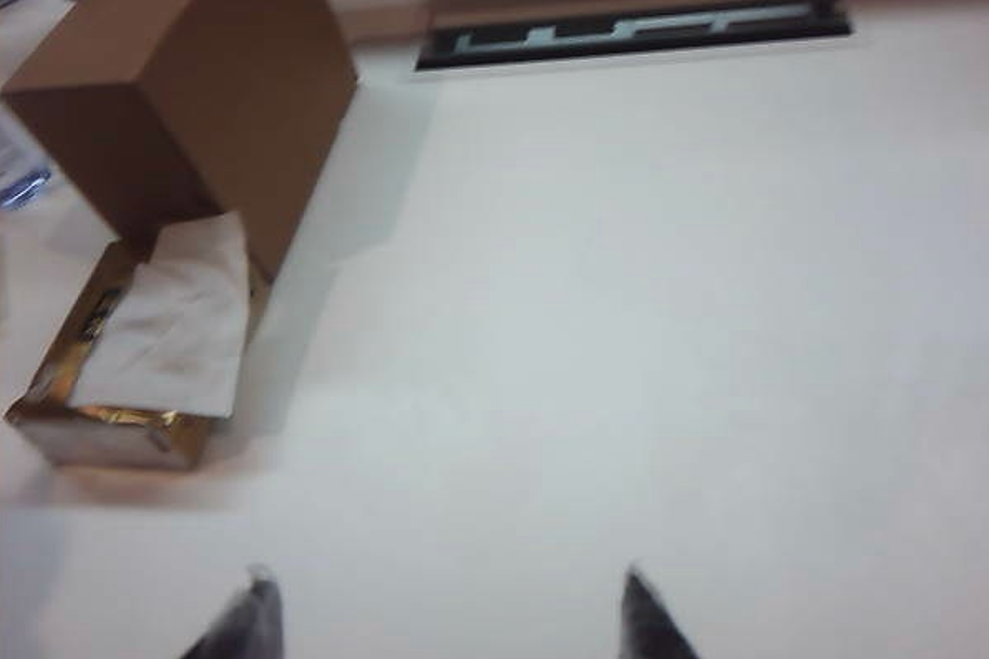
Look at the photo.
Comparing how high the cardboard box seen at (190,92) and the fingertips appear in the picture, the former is higher.
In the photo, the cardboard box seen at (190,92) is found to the left of the gripper.
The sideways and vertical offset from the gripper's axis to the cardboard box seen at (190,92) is 19.7 cm to the left and 5.3 cm down.
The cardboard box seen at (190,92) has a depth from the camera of 44.7 cm.
